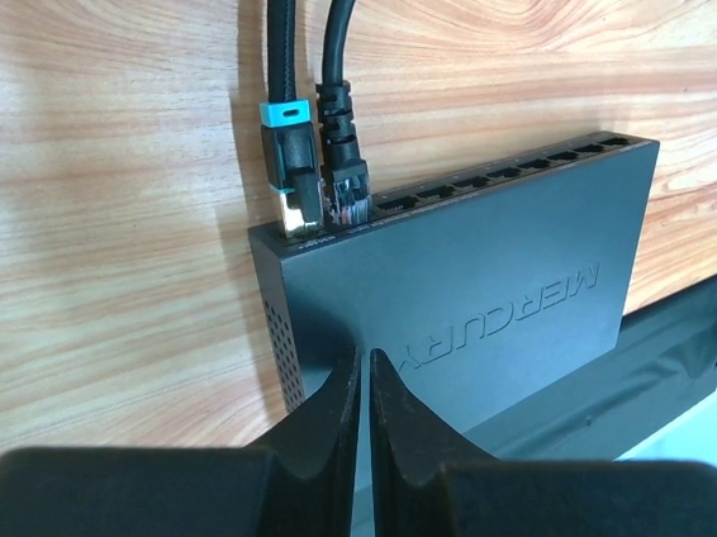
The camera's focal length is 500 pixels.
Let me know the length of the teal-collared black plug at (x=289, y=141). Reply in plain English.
End to end, the teal-collared black plug at (x=289, y=141) spans about 3.4 cm.
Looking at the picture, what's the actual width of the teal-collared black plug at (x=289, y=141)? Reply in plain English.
The estimated width of the teal-collared black plug at (x=289, y=141) is 1.3 cm.
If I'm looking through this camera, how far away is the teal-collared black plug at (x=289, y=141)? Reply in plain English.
Seen from the camera, the teal-collared black plug at (x=289, y=141) lies at a depth of 12.2 cm.
